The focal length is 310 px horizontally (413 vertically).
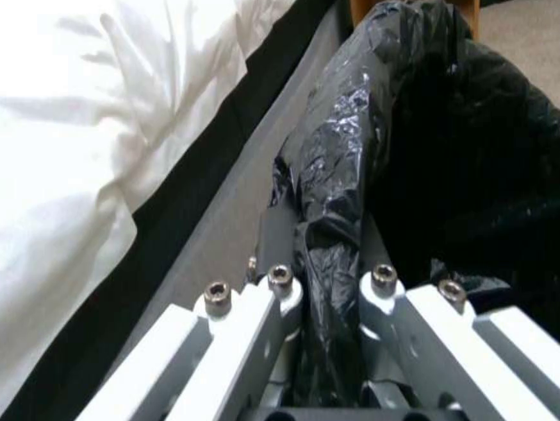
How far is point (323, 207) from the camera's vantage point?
0.10m

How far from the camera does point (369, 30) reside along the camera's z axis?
13.2cm

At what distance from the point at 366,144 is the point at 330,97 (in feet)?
0.07

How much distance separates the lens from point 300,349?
3.89 inches

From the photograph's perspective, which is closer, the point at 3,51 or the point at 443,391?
the point at 443,391

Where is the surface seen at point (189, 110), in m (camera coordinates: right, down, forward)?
(-0.138, -0.116, 0.477)

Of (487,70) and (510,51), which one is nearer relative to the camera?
(487,70)

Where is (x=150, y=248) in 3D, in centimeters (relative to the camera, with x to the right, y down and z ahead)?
(-19.0, 4.2, 46.2)

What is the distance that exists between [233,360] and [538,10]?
4.747ft

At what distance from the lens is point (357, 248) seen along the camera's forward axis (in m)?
0.10

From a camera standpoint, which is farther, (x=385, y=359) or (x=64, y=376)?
(x=64, y=376)

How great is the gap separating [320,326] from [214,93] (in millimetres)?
475

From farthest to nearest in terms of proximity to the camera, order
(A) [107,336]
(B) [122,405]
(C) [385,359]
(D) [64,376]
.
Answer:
(A) [107,336], (D) [64,376], (C) [385,359], (B) [122,405]

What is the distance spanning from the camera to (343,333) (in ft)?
0.30

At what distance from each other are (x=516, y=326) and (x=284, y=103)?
2.466 ft

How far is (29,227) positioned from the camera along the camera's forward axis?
0.27m

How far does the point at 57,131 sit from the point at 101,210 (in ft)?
0.23

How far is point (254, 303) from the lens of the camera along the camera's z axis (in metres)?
0.09

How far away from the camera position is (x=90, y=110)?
0.32 metres

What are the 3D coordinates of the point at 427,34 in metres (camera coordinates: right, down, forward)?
(0.067, -0.060, 0.140)

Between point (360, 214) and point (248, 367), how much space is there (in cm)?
5.3

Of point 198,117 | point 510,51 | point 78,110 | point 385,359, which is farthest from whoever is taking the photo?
point 510,51

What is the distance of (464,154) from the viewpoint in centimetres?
17.9
